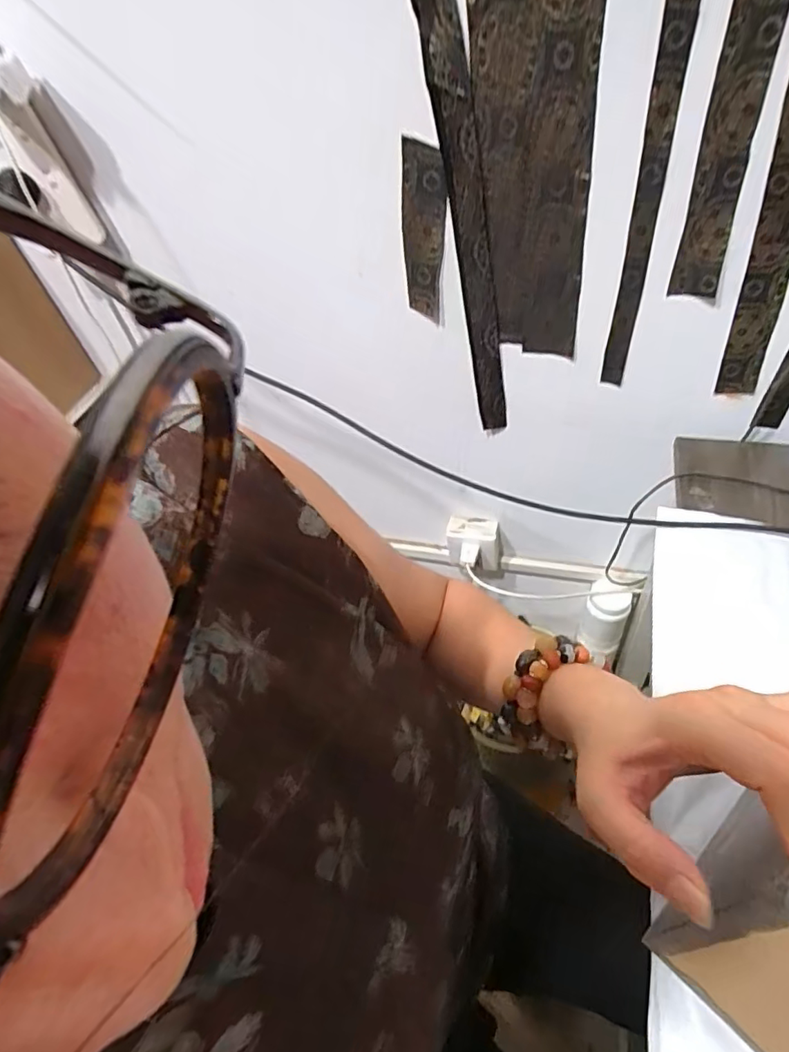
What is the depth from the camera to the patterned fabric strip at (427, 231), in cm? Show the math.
Edges: (423, 142), (423, 318)
Real size across the line of sight ≈ 20.0 cm
Apparent size = 318 - 142 = 176 px
Focal length ≈ 550 px
Depth = focal length × real size / apparent size = 550 × 20.0 / 176 = 62.5 cm
